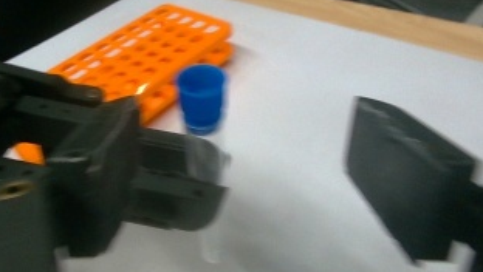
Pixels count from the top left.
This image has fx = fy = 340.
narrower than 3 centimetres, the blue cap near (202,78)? Yep
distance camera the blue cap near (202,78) Roughly 10.5 centimetres
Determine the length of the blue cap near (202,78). Roughly 2.1 centimetres
